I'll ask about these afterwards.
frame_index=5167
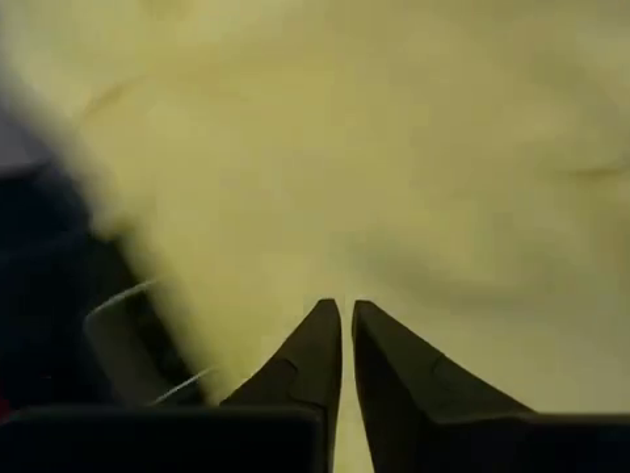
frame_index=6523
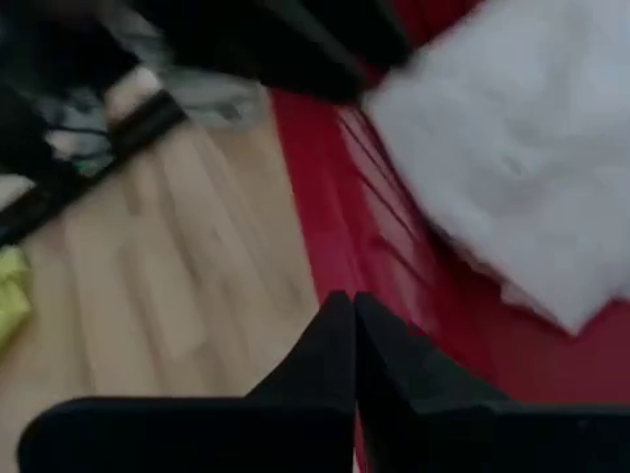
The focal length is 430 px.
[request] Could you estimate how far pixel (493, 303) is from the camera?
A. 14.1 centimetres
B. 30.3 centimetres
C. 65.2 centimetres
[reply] B
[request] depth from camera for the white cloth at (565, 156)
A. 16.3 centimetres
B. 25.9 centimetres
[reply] B
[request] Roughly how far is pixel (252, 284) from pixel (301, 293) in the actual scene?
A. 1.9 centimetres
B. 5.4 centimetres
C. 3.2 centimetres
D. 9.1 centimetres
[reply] B
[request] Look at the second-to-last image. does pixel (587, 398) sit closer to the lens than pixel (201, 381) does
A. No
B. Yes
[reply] B
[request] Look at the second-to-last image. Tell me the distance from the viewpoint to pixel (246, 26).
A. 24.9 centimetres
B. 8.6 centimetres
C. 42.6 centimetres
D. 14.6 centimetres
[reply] D
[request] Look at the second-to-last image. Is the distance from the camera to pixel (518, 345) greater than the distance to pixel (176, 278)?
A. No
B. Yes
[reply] A
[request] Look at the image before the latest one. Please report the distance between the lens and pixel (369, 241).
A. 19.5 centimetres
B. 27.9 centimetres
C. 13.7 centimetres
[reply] C
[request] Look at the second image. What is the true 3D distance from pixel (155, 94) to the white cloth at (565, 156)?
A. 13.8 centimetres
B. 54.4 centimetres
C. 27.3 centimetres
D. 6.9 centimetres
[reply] B
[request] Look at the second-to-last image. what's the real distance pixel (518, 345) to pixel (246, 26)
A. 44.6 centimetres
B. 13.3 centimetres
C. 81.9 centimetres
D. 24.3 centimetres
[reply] B
